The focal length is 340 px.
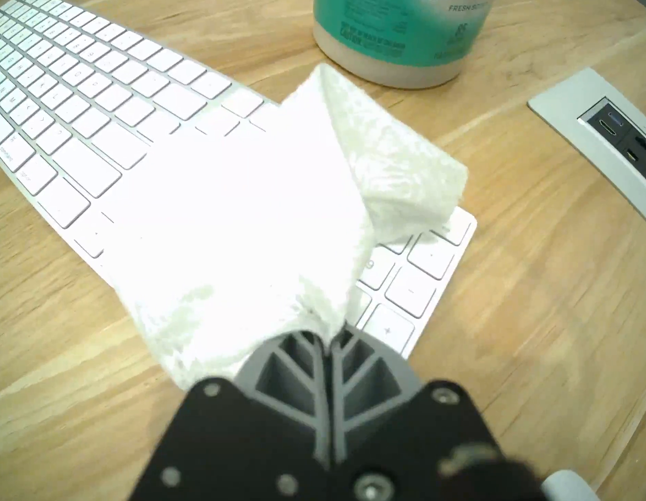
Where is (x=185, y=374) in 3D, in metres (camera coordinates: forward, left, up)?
(0.110, 0.047, -0.042)

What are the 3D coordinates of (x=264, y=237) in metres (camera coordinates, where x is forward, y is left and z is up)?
(0.125, 0.022, 0.005)

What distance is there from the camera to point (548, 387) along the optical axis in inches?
4.90

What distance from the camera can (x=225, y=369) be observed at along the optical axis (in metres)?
0.110

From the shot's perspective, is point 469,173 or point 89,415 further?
point 469,173

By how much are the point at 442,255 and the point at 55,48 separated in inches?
10.43

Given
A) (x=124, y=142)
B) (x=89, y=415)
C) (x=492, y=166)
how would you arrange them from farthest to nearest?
1. (x=492, y=166)
2. (x=124, y=142)
3. (x=89, y=415)

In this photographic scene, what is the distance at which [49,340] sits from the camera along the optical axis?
0.375 ft

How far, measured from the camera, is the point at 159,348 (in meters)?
0.111

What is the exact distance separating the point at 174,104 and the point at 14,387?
14.5 cm

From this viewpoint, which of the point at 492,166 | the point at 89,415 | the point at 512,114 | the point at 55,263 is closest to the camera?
the point at 89,415

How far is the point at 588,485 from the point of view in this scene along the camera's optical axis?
10.7cm

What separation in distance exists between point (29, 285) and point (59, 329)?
0.026 m

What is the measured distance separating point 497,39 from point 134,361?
0.321 metres

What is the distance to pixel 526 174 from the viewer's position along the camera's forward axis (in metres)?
0.173

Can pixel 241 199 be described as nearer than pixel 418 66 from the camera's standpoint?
Yes

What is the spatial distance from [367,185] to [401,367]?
61 mm

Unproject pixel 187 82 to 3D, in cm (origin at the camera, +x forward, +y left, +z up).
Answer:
(16.8, 7.3, 9.0)

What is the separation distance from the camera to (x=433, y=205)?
0.120 meters

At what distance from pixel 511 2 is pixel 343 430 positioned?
1.312 ft

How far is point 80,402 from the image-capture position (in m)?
0.107

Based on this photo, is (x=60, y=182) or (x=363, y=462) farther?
(x=60, y=182)

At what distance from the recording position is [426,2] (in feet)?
0.468
